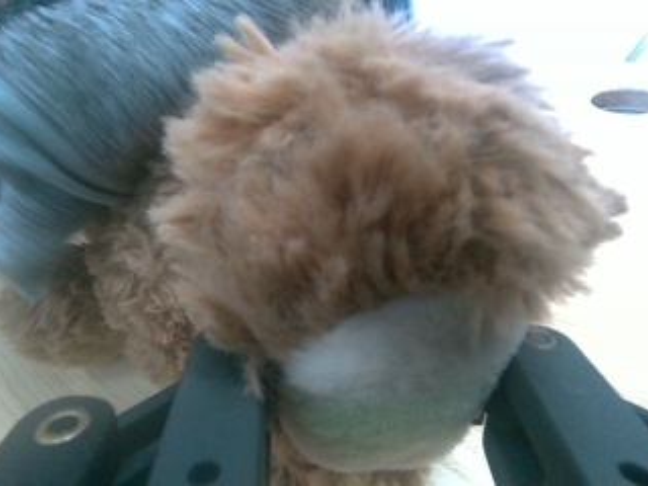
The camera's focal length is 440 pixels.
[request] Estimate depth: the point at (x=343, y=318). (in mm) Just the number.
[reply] 64
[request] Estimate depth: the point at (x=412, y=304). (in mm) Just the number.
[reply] 63
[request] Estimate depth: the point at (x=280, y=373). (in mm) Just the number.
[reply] 69
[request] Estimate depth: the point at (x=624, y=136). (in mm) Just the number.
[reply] 297
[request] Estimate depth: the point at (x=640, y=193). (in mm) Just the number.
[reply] 247
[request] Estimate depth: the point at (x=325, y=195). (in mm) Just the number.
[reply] 62
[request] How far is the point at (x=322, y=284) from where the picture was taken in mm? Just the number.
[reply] 63
